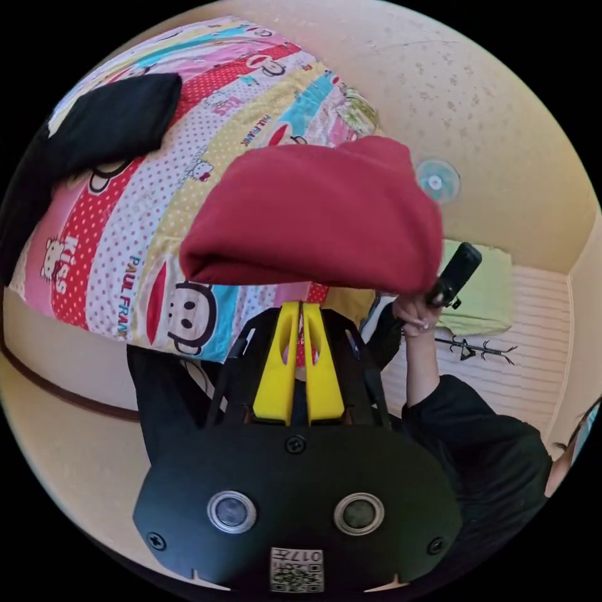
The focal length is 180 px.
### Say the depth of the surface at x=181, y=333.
Maybe 27.5 centimeters.

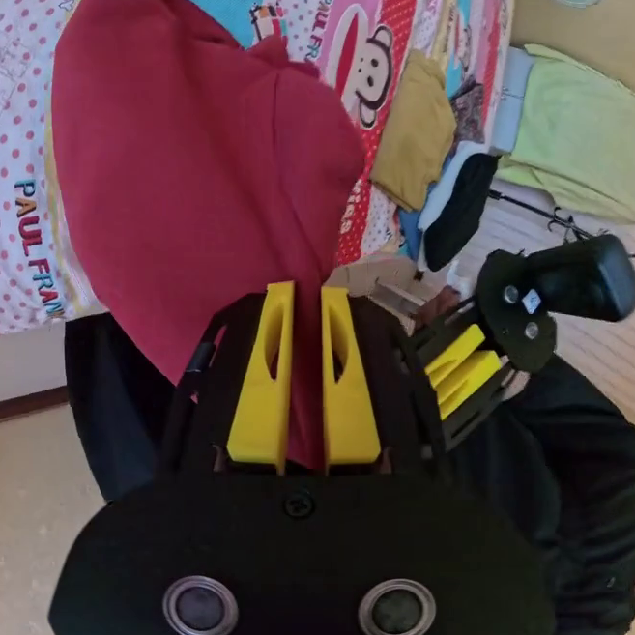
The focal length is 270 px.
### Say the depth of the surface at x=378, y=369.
Maybe 8.5 centimeters.

